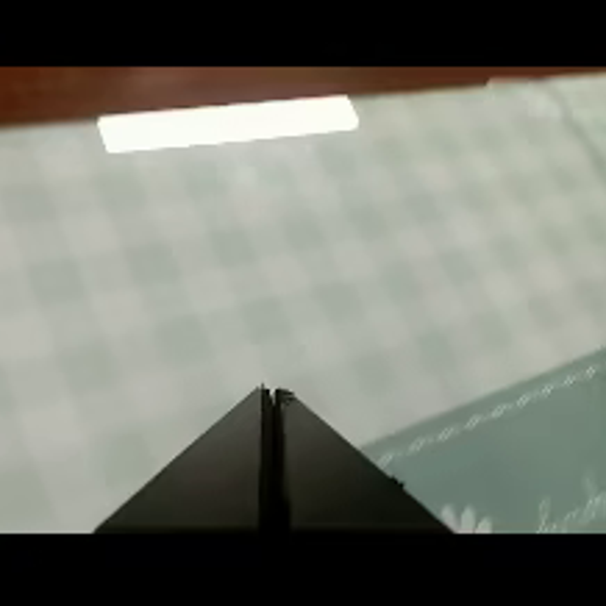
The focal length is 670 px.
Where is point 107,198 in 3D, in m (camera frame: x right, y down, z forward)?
(-0.164, -0.087, 0.555)

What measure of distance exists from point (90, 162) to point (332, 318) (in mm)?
245

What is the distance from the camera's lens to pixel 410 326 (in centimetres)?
61.6

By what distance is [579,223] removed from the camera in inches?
29.98

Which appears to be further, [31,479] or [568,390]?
[568,390]

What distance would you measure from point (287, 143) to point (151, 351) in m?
0.25

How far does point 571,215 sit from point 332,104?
0.30 meters

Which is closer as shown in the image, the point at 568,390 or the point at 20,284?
the point at 20,284

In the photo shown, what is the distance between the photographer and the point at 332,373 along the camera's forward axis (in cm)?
56.4

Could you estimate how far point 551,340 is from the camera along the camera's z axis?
678 mm

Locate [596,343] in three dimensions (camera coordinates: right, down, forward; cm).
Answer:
(30.4, 4.2, 70.1)

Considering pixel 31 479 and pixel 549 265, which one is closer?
pixel 31 479

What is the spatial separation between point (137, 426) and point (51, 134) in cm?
25.7

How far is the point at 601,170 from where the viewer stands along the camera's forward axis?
81.2 cm

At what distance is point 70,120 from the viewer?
0.56 metres

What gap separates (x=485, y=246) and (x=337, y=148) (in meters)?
0.18

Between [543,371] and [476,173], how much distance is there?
0.22 m

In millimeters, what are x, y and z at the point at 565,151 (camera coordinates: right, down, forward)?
(310, -179, 799)

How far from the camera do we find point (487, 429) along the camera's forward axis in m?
0.60

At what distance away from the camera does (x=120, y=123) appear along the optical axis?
579 mm

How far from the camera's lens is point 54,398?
46.8 centimetres
